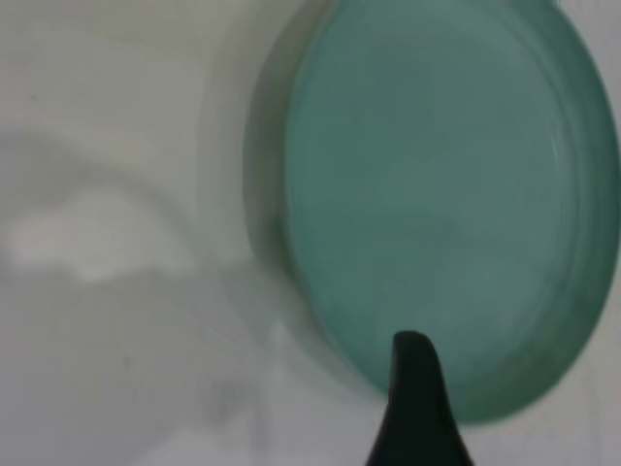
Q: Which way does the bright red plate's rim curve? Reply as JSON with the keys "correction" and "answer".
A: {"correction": "The plate is green, not bright red.", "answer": "Its rim curves around in a rounded outline."}
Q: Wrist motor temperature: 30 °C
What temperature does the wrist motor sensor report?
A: The wrist motor sensor reports 30 °C.
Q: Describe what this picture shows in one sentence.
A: A blurry close view shows a green plate on a pale surface with soft shadows, and a dark gripper finger reaching in from the bottom edge.
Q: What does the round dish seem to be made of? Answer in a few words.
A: Probably plastic
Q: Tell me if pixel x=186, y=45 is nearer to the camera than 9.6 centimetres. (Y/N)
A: N
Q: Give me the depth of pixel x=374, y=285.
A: 24.6 centimetres
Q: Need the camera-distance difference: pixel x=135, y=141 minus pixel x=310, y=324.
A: -3.4 centimetres
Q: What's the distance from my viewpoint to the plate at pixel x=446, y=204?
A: 26.7 centimetres
